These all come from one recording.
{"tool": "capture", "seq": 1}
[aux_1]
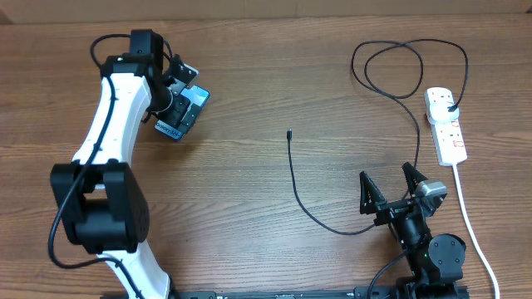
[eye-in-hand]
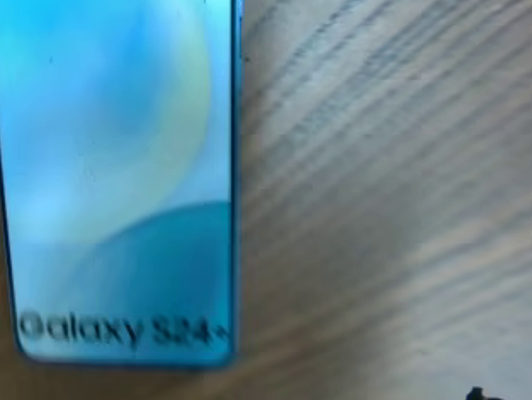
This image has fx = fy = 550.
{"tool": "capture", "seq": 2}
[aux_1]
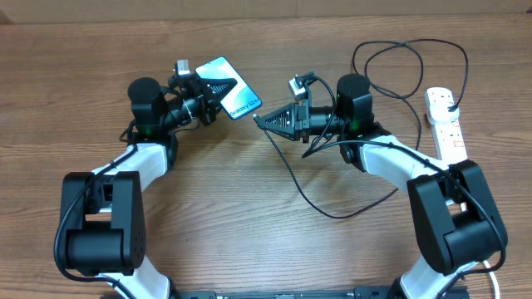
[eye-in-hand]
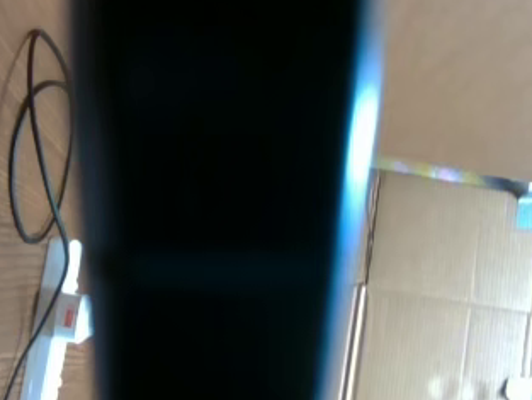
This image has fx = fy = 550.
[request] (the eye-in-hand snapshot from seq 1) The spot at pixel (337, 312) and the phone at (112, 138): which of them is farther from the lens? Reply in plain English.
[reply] My answer is the spot at pixel (337, 312).
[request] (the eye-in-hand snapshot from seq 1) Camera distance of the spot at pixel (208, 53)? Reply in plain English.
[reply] About 6.3 inches from the camera.
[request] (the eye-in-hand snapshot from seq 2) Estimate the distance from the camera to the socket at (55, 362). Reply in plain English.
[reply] That's 21.9 inches.
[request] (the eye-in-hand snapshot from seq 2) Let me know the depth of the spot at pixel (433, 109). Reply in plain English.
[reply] 30.4 inches, roughly.
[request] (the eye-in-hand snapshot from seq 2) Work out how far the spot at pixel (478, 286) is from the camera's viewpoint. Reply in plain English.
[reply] The spot at pixel (478, 286) sits about 39.8 inches away.
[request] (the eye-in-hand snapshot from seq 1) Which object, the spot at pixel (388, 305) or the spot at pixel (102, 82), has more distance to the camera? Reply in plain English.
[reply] Farther: the spot at pixel (388, 305)
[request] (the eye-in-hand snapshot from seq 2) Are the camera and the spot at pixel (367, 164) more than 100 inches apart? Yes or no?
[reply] no
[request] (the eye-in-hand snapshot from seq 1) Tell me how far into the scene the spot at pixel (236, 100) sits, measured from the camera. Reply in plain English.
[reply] 6.4 inches.
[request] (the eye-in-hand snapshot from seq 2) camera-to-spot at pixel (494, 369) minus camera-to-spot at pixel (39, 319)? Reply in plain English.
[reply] It's 17.4 inches farther away.
